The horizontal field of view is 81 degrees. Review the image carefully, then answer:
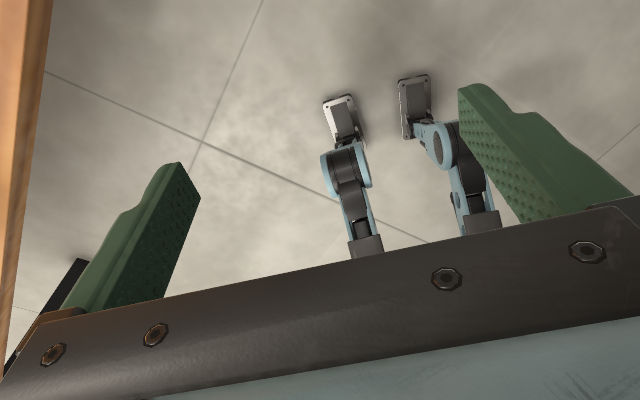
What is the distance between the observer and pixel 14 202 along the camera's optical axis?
1.427ft

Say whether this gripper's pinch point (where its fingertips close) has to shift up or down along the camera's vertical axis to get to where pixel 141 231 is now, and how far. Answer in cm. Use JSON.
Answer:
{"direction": "down", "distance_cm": 3.1}

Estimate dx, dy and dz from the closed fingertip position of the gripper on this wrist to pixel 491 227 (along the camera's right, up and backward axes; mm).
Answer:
(312, -71, -529)

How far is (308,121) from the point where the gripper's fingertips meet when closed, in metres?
1.045

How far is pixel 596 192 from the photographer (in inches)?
3.17

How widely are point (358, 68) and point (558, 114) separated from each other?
0.657 m

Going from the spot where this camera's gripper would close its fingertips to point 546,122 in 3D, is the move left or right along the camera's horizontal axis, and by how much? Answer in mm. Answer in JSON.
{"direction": "right", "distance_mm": 65}

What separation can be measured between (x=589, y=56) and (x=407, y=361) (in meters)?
1.344

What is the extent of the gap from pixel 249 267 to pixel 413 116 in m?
0.899

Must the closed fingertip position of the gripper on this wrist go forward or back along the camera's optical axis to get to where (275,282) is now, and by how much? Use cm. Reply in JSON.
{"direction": "back", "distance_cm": 8.3}

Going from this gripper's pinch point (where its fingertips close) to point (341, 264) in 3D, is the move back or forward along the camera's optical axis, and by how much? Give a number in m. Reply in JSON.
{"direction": "back", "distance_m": 0.084}

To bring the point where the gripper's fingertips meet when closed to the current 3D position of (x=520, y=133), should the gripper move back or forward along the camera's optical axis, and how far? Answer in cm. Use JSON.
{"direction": "back", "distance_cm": 4.7}

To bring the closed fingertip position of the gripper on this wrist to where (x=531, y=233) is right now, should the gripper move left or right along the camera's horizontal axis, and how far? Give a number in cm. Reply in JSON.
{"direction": "right", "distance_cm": 3.5}

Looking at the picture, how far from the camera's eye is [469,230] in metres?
0.686

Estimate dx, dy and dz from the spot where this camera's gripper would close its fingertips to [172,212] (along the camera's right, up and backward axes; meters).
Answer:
(-0.054, -0.026, 0.013)

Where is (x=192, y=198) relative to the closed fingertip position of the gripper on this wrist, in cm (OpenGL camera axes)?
(-5.2, -2.1, -0.3)

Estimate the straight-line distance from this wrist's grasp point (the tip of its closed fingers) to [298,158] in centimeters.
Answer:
110.8

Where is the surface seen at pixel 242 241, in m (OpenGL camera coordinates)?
(-0.305, -0.163, -1.472)

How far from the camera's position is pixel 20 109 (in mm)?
359

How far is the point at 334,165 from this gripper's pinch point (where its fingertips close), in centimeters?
58.3
